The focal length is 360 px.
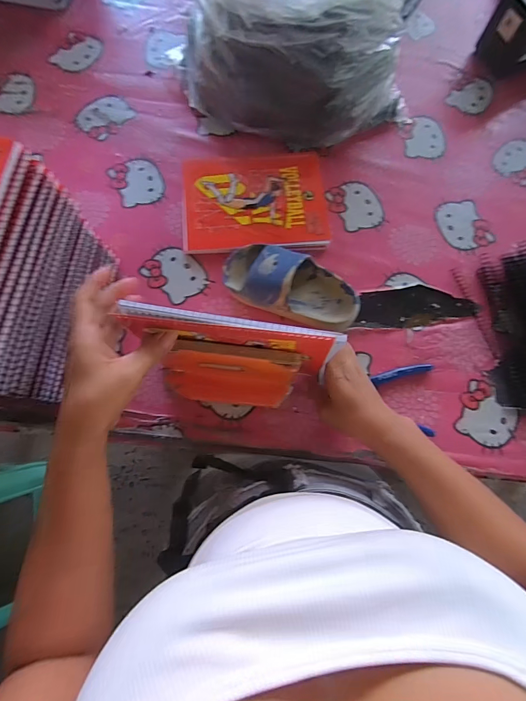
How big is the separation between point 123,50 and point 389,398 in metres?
0.683

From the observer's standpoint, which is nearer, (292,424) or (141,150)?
(292,424)

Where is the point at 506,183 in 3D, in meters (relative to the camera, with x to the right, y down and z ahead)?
(0.365, -0.251, 0.547)

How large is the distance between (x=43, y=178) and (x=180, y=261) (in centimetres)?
20.3

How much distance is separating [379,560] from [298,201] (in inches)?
17.85

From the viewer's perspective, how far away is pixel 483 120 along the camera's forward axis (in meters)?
0.581

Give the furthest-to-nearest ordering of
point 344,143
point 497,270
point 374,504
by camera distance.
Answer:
point 344,143 > point 497,270 > point 374,504

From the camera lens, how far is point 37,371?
0.353 metres

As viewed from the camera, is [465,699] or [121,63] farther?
[121,63]

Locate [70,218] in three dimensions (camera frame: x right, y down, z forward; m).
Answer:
(-0.192, -0.131, 0.362)

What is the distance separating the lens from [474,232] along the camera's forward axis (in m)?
0.523

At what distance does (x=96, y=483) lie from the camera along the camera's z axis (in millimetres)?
305

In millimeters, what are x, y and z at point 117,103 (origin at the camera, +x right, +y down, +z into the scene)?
(-226, -385, 568)

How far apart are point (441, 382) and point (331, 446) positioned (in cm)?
16.6

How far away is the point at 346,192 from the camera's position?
534mm

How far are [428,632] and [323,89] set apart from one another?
562mm

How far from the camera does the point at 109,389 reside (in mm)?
293

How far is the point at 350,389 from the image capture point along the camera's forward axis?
0.374 metres

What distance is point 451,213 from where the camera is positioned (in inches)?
20.88

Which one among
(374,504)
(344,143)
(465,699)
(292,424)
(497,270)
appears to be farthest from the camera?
(344,143)

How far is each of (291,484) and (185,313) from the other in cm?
19.8

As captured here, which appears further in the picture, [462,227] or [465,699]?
[462,227]

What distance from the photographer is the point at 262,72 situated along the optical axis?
1.516ft
